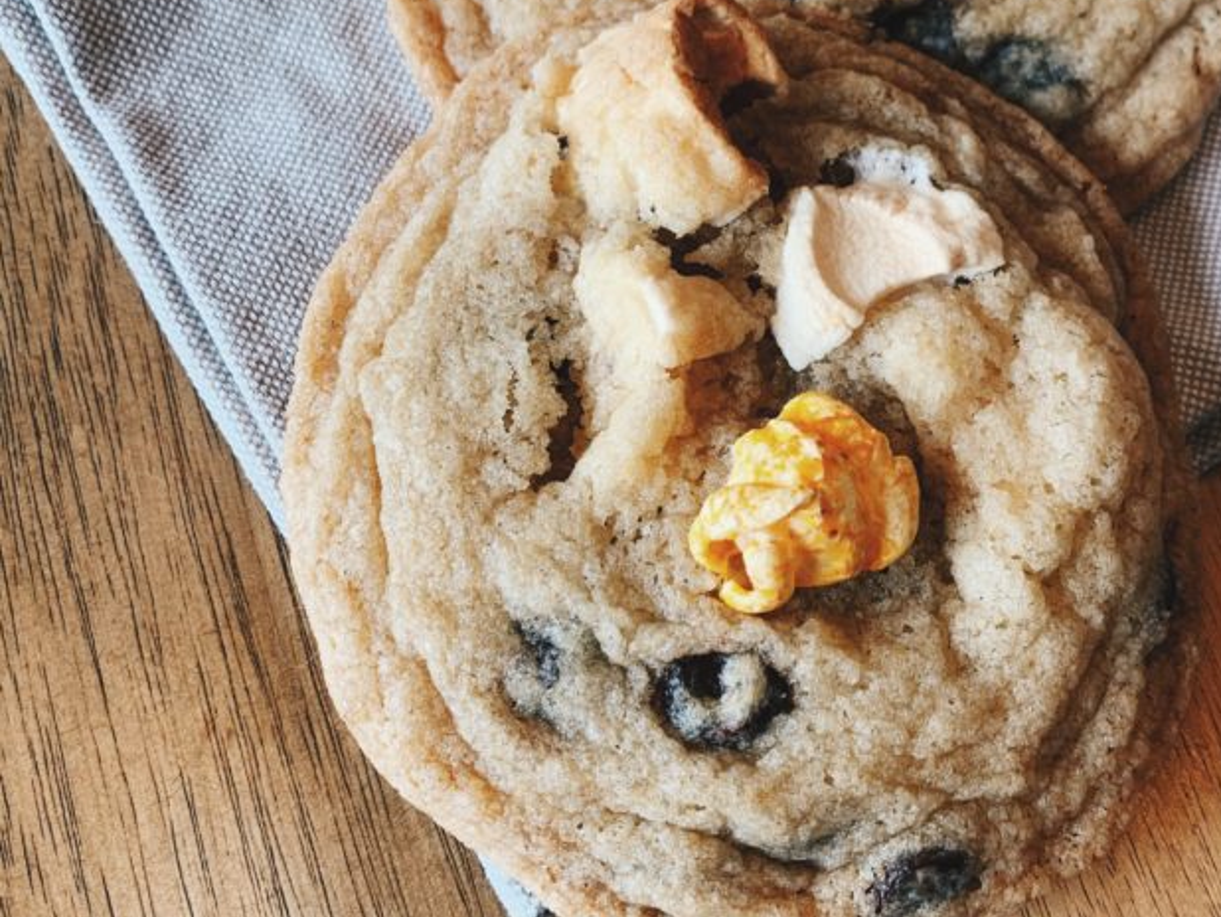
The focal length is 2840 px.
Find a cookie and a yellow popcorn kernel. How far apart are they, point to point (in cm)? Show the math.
Cookie: at (745, 489), depth ≈ 26.6 cm
Yellow popcorn kernel: at (807, 506), depth ≈ 26.4 cm
Difference in the image plane ≈ 0.6 cm
Depth difference = 26.6 − 26.4 = 0.2 cm
Total distance = √(difference in the image plane² + depth difference²) = √(0.6² + 0.2²) = 0.6 cm
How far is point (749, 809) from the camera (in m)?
0.27
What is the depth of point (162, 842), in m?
0.29
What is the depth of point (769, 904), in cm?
27.7
